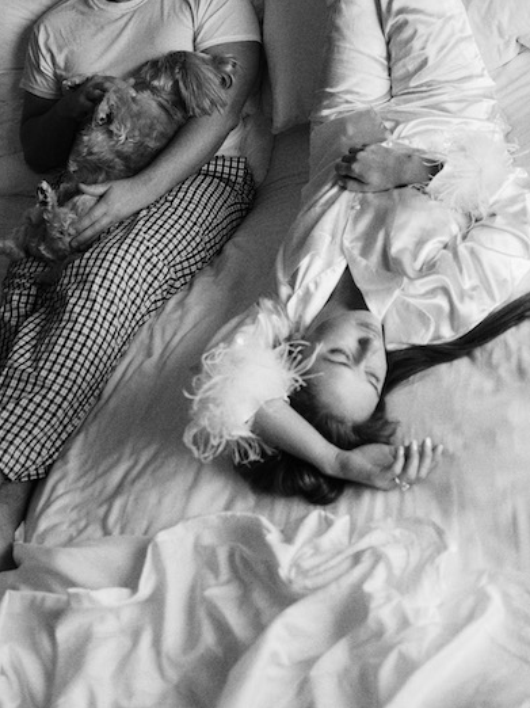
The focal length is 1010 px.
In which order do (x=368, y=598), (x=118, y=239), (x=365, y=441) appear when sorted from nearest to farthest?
(x=368, y=598), (x=365, y=441), (x=118, y=239)

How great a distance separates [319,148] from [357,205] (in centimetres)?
24

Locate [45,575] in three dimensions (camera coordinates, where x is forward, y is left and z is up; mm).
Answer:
(1455, 307, -306)

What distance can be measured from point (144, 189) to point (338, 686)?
1142 millimetres

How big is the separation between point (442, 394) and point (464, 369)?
0.19 ft

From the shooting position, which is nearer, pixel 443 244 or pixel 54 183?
pixel 443 244

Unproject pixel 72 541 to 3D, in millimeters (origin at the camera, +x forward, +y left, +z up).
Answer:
(1534, 285, -274)

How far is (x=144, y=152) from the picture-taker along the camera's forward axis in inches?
82.0

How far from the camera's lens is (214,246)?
6.70ft

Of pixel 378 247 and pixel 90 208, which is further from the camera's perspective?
pixel 90 208

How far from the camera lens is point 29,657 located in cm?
135

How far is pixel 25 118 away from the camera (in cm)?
237

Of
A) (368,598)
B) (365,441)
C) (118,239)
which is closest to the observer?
(368,598)

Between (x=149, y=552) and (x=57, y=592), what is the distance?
0.46 ft

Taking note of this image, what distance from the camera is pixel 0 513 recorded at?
1.61 metres

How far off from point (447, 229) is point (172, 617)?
744 mm

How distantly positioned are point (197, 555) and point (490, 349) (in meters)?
0.53

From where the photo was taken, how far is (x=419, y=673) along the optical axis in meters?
1.15

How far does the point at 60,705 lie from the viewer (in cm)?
126

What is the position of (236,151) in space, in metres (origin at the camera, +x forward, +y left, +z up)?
(2.20, 0.06, 0.45)

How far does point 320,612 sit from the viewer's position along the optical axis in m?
1.28

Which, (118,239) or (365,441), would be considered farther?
(118,239)

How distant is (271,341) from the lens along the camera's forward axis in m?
1.60
